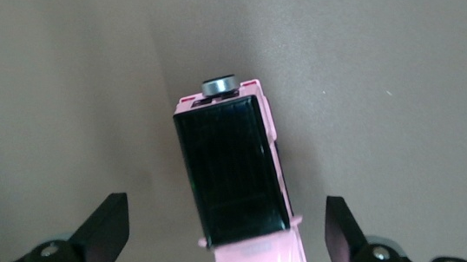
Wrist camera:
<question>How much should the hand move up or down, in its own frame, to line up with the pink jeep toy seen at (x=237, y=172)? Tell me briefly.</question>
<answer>Looks like 0.7 in up.</answer>
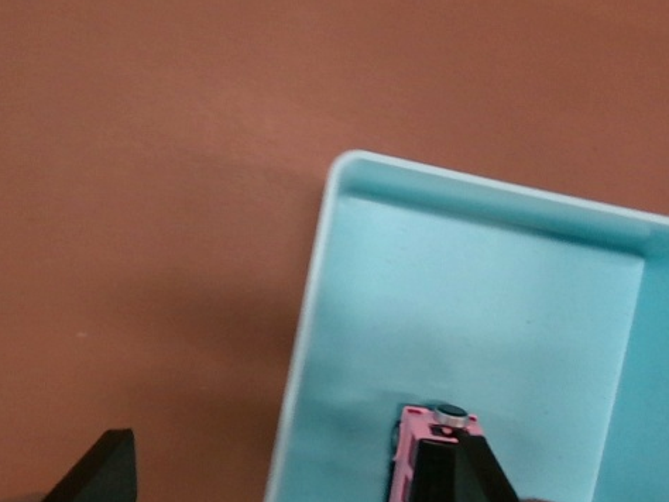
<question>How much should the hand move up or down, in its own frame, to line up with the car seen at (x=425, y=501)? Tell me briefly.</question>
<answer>Looks like 4.1 in down.</answer>
